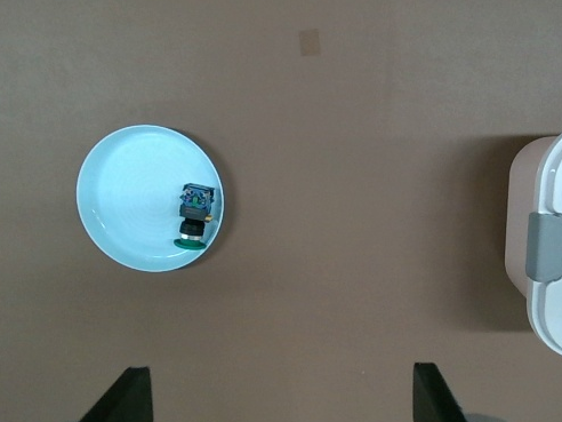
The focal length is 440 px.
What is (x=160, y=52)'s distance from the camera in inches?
21.35

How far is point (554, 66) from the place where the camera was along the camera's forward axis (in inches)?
19.64

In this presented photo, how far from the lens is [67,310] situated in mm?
620

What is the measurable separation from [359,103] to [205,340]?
371 millimetres

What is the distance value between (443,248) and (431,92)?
0.645 ft

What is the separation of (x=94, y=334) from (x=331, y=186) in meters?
0.38

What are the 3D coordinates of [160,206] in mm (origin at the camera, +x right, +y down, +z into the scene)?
(-153, -6, 576)

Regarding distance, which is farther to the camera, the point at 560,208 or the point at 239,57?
the point at 239,57

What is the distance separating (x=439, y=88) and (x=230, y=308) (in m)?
0.39

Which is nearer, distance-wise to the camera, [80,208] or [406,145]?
[406,145]

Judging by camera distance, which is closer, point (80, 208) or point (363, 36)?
point (363, 36)

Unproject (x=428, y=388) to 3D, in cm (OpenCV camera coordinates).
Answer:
(4.3, 5.2, 12.7)

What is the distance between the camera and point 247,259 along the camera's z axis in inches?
22.89

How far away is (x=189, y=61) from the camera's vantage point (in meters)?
0.54

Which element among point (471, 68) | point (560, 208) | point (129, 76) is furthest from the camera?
point (129, 76)

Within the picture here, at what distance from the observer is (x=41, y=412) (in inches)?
25.74

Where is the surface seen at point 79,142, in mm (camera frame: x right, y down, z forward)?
(-253, -87, 574)

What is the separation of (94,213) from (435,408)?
542 mm

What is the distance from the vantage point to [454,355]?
22.79 inches

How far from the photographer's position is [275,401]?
61.7 centimetres

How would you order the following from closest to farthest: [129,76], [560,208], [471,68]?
[560,208] < [471,68] < [129,76]

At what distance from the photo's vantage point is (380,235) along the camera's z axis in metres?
0.56

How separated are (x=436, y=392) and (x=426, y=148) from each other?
0.45 metres
